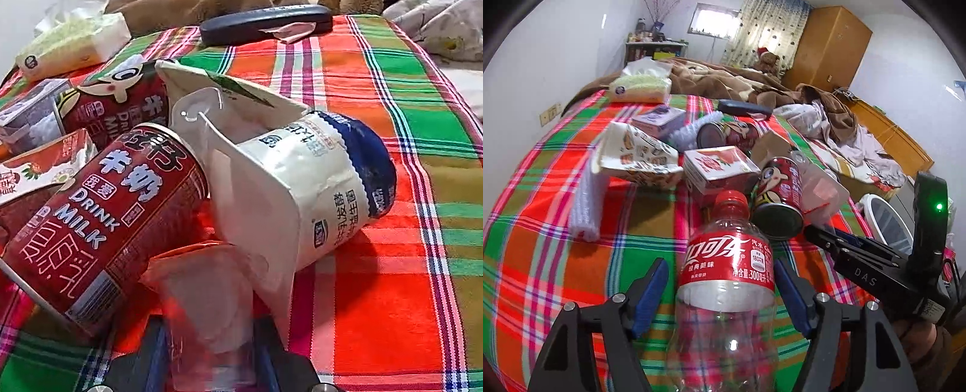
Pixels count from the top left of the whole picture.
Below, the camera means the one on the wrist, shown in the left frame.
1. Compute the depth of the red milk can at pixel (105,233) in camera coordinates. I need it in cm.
In this image, the depth of the red milk can at pixel (105,233) is roughly 11 cm.
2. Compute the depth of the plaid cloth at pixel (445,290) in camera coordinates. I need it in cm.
In this image, the depth of the plaid cloth at pixel (445,290) is roughly 12 cm.
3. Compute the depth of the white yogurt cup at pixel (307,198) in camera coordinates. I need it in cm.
In this image, the depth of the white yogurt cup at pixel (307,198) is roughly 11 cm.
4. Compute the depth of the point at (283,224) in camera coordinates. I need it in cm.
In this image, the depth of the point at (283,224) is roughly 11 cm.
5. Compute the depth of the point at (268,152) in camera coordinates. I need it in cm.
In this image, the depth of the point at (268,152) is roughly 11 cm.
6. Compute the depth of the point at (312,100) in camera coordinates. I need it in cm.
In this image, the depth of the point at (312,100) is roughly 24 cm.
